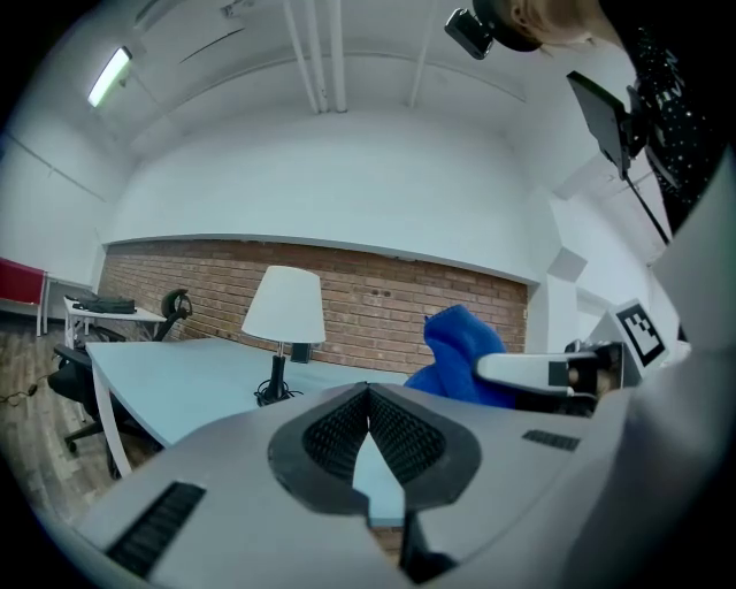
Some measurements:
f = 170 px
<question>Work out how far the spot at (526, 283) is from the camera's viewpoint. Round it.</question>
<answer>Approx. 100 centimetres.</answer>
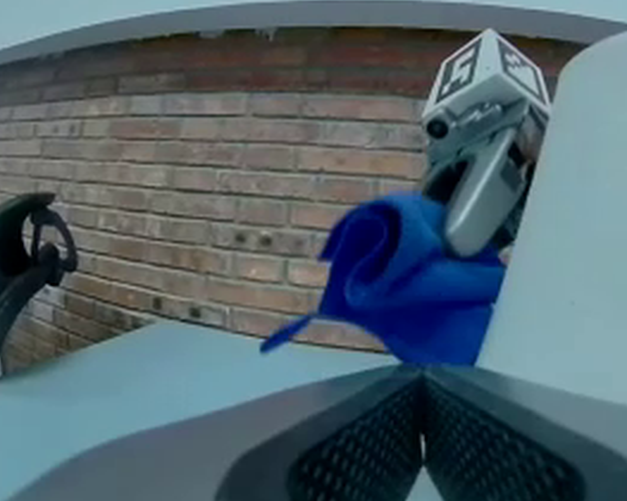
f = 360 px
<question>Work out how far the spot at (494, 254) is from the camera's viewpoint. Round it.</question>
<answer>Approx. 21 centimetres.</answer>
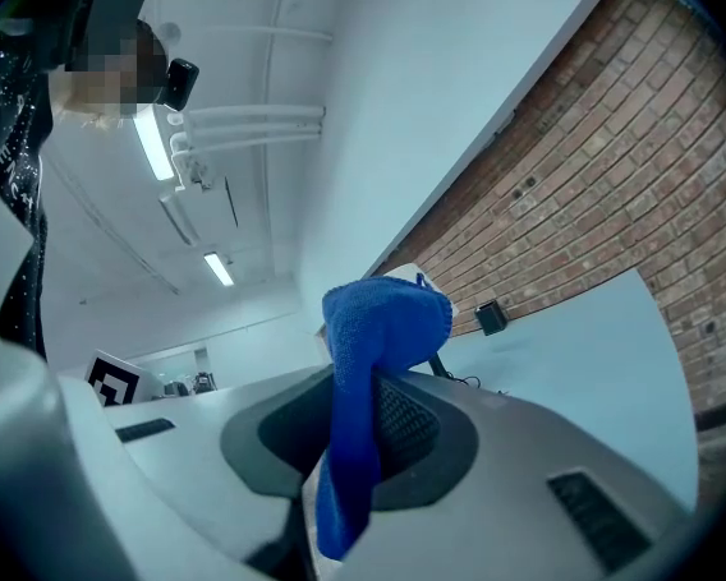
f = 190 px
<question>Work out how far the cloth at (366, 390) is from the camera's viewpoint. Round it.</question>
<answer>Approx. 10 centimetres.</answer>
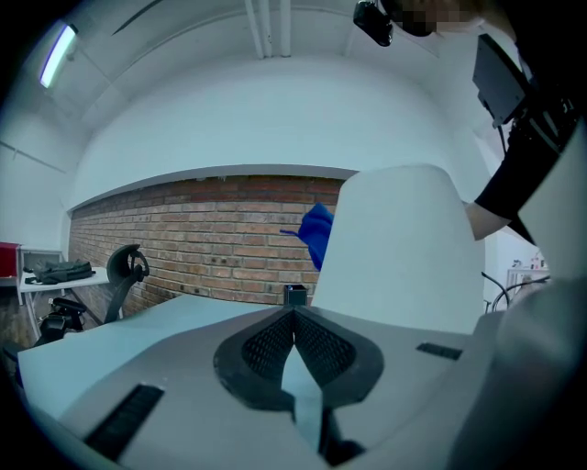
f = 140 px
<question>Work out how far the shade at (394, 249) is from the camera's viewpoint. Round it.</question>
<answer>Approx. 9 centimetres.</answer>
